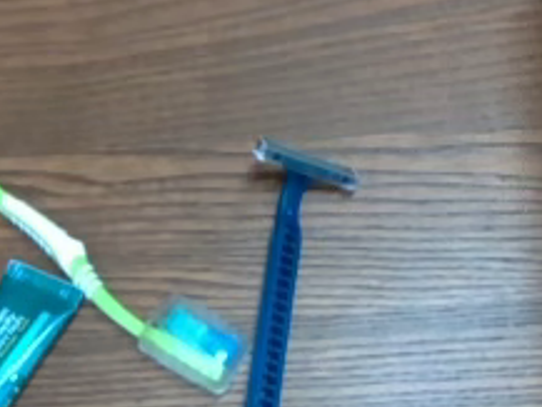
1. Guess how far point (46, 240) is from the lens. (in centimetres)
30.8 centimetres
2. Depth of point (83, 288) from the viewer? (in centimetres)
30.4 centimetres
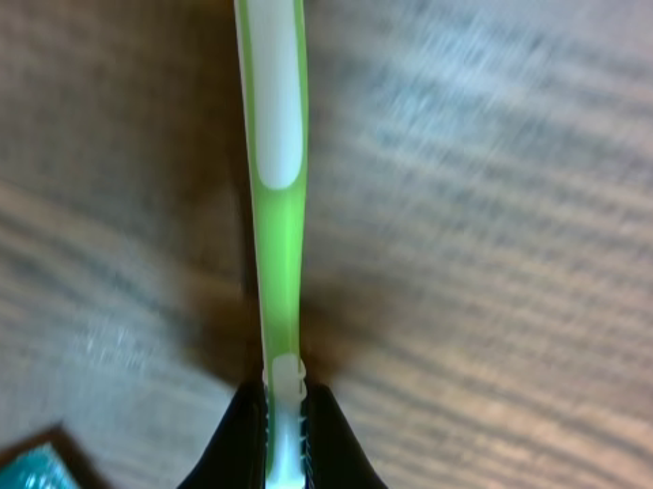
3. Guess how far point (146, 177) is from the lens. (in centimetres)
7.7 centimetres
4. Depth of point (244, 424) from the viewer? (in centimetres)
7.2 centimetres
